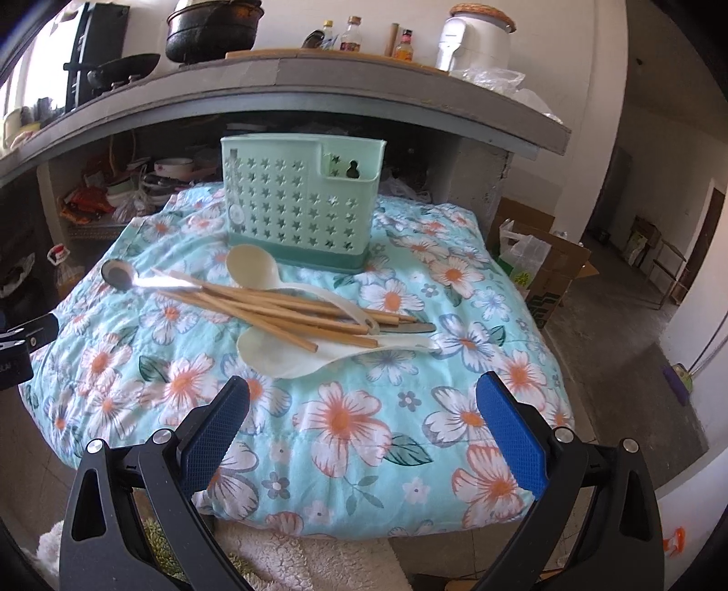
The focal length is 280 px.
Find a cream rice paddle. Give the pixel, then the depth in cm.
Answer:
(282, 355), 21.6 cm

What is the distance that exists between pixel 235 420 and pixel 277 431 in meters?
0.087

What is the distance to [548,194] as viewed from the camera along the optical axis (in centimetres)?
102.8

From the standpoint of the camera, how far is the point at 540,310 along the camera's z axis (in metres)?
1.020

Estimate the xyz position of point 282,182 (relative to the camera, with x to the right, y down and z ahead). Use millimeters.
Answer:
(-79, -120, 258)

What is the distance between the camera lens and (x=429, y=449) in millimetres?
166

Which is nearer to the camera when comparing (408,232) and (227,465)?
(227,465)

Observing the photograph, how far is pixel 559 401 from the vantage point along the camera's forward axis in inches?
7.83

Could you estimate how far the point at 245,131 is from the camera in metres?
0.761

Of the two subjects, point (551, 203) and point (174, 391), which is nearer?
point (174, 391)

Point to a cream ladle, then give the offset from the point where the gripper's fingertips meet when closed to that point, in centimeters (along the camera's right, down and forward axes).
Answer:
(255, 268), offset (-11.2, -7.0, 15.0)

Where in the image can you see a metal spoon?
(119, 275)

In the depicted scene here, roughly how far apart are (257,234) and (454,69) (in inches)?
28.88

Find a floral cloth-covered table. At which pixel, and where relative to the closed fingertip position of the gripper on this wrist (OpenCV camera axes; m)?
[364, 409], offset (0.002, 0.042, 0.061)

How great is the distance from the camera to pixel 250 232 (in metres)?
0.306

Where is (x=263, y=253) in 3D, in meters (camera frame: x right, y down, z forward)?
(-0.107, -0.052, 0.294)

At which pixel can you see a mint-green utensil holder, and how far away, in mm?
(303, 209), 271 mm

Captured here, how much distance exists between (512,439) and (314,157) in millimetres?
259

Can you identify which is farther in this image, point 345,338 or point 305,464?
point 345,338

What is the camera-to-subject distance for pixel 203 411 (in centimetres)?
7.8

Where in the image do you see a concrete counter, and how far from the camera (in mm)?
(319, 87), 387 mm

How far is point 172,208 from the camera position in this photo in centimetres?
43.0

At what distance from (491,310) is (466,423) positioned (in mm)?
140
